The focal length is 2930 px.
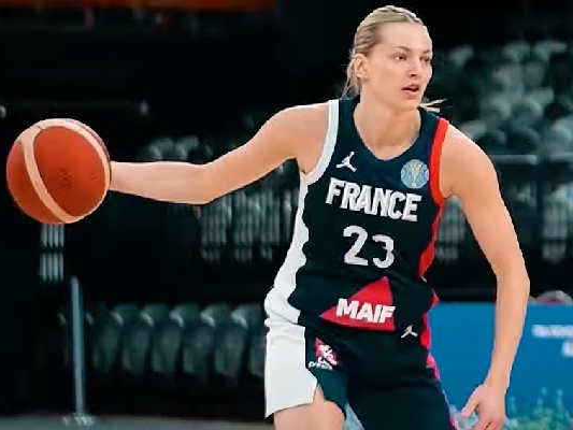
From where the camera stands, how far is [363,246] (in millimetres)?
8093

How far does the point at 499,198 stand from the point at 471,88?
14510 mm

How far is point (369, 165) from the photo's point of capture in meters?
8.07

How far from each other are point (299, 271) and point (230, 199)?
11.1 metres

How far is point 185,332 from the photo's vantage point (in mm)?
20051

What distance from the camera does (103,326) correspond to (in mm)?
20305

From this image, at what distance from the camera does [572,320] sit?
1348cm

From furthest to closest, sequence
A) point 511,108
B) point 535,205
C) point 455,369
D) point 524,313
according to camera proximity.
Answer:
point 511,108 > point 535,205 > point 455,369 > point 524,313

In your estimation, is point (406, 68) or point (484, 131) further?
point (484, 131)

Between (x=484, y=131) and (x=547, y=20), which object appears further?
(x=547, y=20)

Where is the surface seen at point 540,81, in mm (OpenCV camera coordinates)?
(1975, -1042, 22754)

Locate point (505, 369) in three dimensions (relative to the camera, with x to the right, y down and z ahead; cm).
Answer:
(59, 41, 782)

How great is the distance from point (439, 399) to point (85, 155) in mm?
1286

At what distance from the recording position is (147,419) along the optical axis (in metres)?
20.0

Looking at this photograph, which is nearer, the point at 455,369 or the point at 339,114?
the point at 339,114

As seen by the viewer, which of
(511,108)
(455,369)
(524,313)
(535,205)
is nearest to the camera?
(524,313)

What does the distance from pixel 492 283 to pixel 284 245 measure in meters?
2.12

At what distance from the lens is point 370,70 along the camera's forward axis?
8.15 metres

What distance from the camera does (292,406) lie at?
7.85 meters

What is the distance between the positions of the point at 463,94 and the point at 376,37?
47.0 ft

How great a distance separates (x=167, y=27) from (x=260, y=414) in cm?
575

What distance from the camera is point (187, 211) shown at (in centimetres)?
1968

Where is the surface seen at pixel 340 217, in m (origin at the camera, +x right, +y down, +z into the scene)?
(0.15, 0.01, 8.09)
